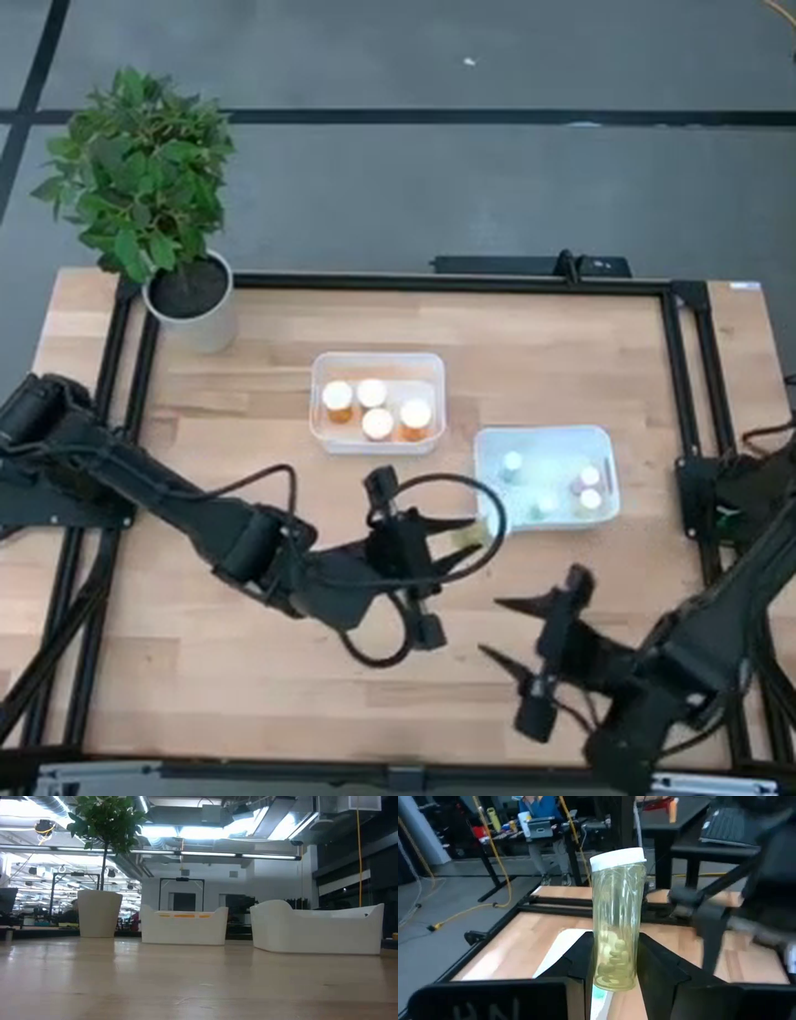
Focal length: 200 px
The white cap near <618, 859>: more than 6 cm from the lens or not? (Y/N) Y
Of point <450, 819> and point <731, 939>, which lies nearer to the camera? Point <731, 939>
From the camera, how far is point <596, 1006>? 38.2 cm
